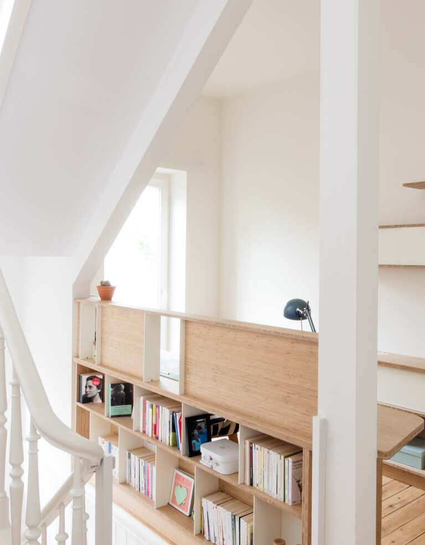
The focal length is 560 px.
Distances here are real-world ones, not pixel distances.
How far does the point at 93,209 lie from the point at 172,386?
118cm

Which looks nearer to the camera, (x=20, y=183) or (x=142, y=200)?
(x=20, y=183)

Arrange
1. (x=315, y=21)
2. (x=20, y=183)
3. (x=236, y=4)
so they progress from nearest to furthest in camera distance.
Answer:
1. (x=236, y=4)
2. (x=20, y=183)
3. (x=315, y=21)

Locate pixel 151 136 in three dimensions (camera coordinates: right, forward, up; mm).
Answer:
(-301, 2923, 671)

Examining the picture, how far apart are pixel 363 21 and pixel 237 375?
4.75ft

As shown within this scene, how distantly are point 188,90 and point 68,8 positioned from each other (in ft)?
1.97

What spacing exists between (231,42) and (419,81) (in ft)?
4.42

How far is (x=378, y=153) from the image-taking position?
1880 millimetres

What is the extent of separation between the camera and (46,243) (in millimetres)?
3608

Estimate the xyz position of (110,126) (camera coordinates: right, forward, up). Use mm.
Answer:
(-519, 3019, 736)

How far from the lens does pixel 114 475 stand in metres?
3.57

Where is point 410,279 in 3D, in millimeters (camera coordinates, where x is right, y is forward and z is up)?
(1387, 3848, -52)

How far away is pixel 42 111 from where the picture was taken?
2849 mm

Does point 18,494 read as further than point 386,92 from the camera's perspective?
No

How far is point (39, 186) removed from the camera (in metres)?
3.20

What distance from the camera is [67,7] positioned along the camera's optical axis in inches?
98.6

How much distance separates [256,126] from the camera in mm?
5106

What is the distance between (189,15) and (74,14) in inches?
19.7

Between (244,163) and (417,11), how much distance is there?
199cm

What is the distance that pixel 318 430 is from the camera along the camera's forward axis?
1832mm

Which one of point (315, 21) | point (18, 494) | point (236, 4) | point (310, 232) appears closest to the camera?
point (18, 494)

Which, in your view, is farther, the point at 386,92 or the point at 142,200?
the point at 142,200

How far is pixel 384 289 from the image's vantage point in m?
4.01
